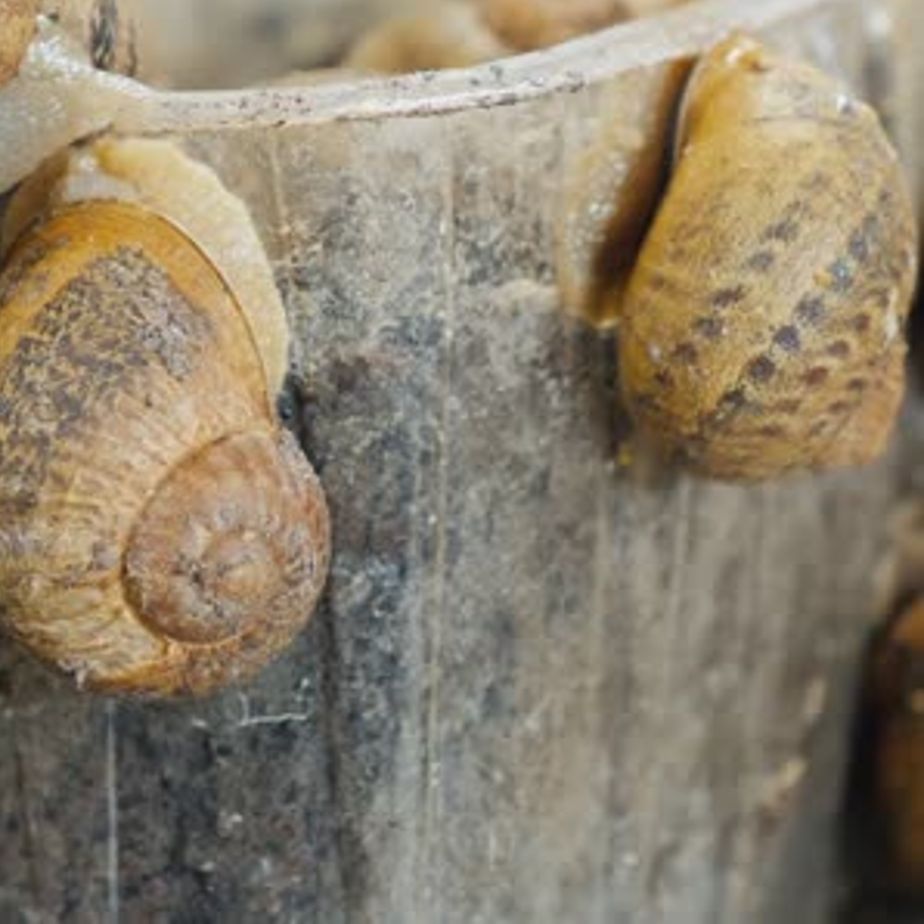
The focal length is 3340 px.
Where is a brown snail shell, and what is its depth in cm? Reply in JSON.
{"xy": [128, 460], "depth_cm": 21.3}
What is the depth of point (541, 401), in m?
0.240
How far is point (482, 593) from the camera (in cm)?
24.1
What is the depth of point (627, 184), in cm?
24.0
